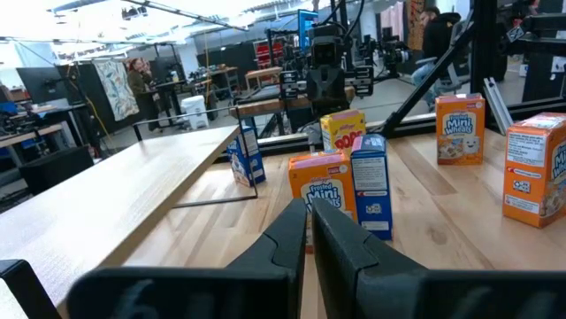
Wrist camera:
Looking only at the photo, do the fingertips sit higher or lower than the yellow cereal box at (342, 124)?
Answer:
Lower
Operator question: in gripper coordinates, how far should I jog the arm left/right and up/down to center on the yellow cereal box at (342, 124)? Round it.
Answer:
9 centimetres right / 5 centimetres down
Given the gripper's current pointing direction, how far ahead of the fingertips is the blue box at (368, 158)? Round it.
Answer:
~22 centimetres
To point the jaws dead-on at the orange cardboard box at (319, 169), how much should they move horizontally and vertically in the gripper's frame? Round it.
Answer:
3 centimetres right / 7 centimetres down
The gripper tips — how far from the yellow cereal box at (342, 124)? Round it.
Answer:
~40 centimetres
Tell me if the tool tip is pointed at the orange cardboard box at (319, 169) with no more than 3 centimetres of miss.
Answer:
No
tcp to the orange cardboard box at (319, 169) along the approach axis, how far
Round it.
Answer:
~22 centimetres
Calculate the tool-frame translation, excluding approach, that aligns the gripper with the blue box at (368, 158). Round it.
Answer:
9 centimetres right / 5 centimetres down
